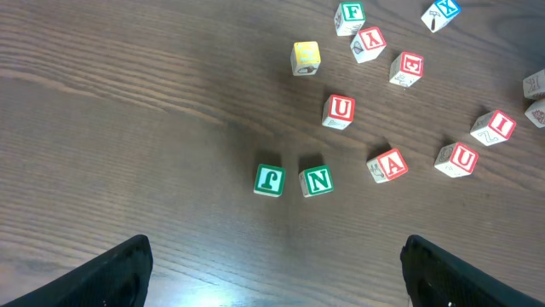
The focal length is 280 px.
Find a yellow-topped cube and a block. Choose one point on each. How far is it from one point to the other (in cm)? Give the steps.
Yellow-topped cube: at (305, 58), depth ≈ 34.2 cm
Block: at (492, 129), depth ≈ 34.3 cm
Offset in the image plane ≈ 25.1 cm
Depth offset = 34.3 - 34.2 = 0.1 cm
Total distance = √(offset in the image plane² + depth offset²) = √(25.1² + 0.1²) = 25.1 cm
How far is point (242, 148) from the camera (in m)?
0.339
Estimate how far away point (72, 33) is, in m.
0.353
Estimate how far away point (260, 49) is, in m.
0.372
